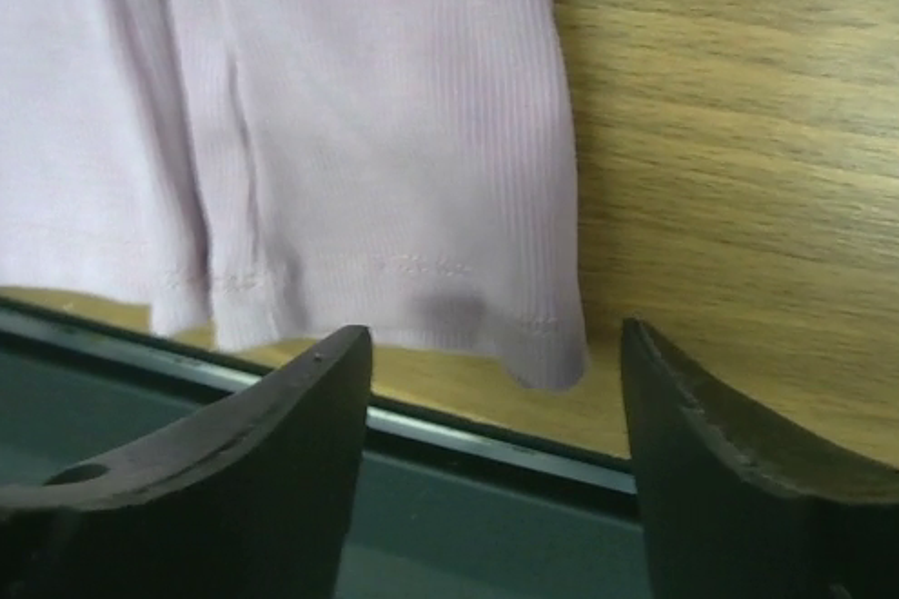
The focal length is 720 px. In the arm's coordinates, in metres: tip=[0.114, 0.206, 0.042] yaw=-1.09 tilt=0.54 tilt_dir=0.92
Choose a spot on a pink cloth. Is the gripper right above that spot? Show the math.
Pink cloth: pixel (251, 69)
Where the gripper would land: (507, 318)
Error right in the picture ≈ -0.059 m
Error up in the picture ≈ 0.051 m
Picture right, in the arm's axes = (cos(yaw), sin(yaw)) = (cos(-1.09), sin(-1.09)) = (0.462, -0.887)
Picture up, in the arm's axes = (-sin(yaw), cos(yaw)) = (0.887, 0.462)
Move = error right × picture right + error up × picture up = -0.059 × (0.462, -0.887) + 0.051 × (0.887, 0.462) = (0.018, 0.076) m
Goal = tip + move = (0.114, 0.206) + (0.018, 0.076) = (0.132, 0.282) m
Length of the move = √(0.018² + 0.076²) = 0.078 m
Lined up (within 0.02 m)? 0.078 ≥ 0.02, so no
